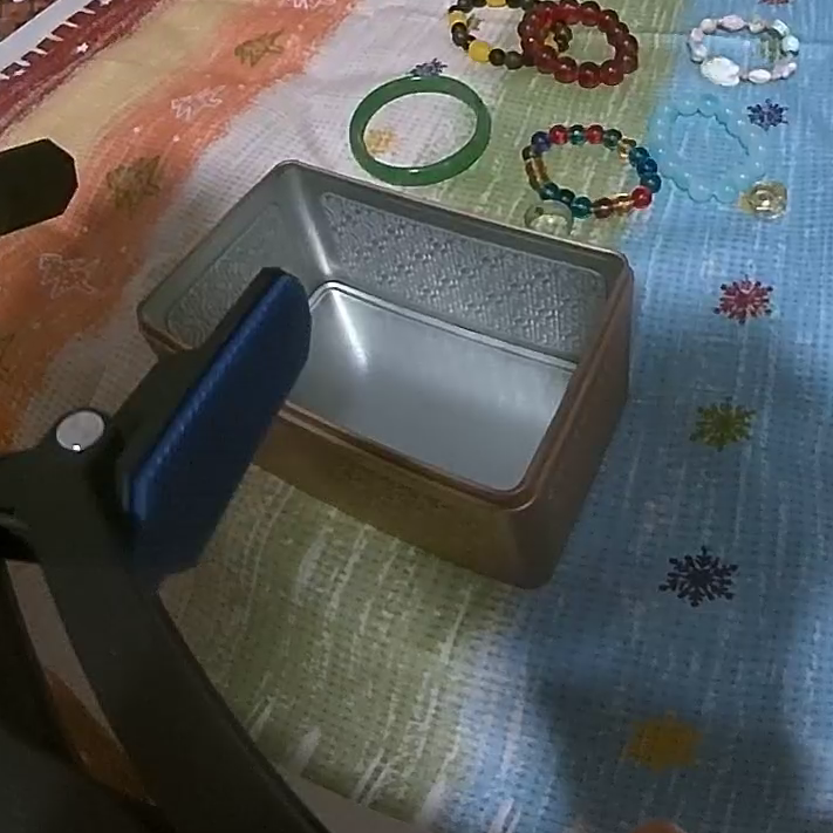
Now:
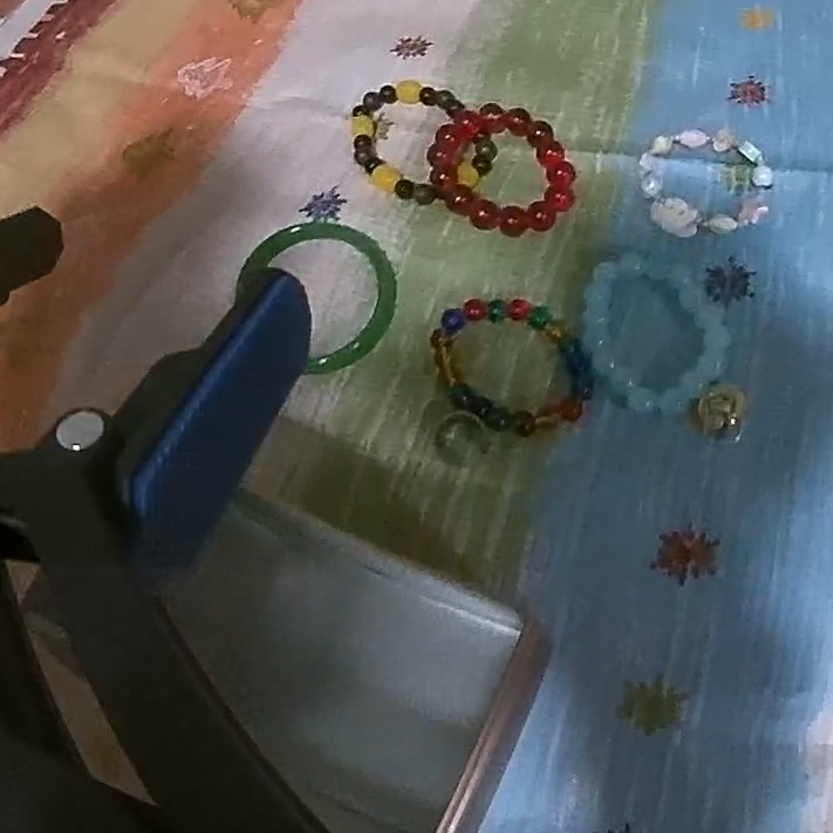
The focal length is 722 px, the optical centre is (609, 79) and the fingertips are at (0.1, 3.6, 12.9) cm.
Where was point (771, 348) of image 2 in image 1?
[804, 159]
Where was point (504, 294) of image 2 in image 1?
[583, 123]
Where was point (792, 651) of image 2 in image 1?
out of view
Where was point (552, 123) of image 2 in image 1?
[618, 13]
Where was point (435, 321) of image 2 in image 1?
[525, 142]
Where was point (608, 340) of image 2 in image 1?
[671, 152]
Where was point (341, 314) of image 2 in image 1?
[441, 145]
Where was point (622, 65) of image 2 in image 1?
out of view
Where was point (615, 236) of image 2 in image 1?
[672, 86]
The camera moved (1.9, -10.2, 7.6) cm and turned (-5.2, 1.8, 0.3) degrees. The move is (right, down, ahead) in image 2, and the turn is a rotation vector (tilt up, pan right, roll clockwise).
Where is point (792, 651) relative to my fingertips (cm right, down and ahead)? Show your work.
Same point in image 1: out of view, so can't triangulate
Depth by eye ≈ 17.8 cm
Right of the camera ≈ 6.1 cm
Down from the camera ≈ 19.1 cm
From the fingertips = (right, down, depth) - fingertips = (6.1, 19.1, 17.8) - (0.1, 3.6, 12.9) = (6.0, 15.5, 4.9) cm
Between the fingers? no
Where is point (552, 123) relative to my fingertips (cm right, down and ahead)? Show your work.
Same point in image 1: (618, 13)
Lens distortion: small
Without the rotation = (618, 13) rotated by (5.2, -1.8, -0.3) degrees = (595, -54)
Disparity in y = -54 - 123 = -177 px
Pixels from centre = -54 - 79 = -133 px
Depth = (focal length × move down - pixels from centre × move ahead) / disparity = (722 × (-10.2) - (-133) × 7.6) / (-177) = (-7364.4 - (-1010.8)) / (-177) = -6353.6 / (-177) = 35.9 cm
Right of the camera = (x - centre x) × depth / focal length = (552 - 609) × 35.9 / 722 = -2.8 cm
Down from the camera = (y - centre y) × depth / focal length = (123 - 79) × 35.9 / 722 = 2.2 cm
From the fingertips = (right, down, depth) - fingertips = (-2.8, 2.2, 35.9) - (0.1, 3.6, 12.9) = (-2.9, -1.4, 23.0) cm
Between the fingers? no
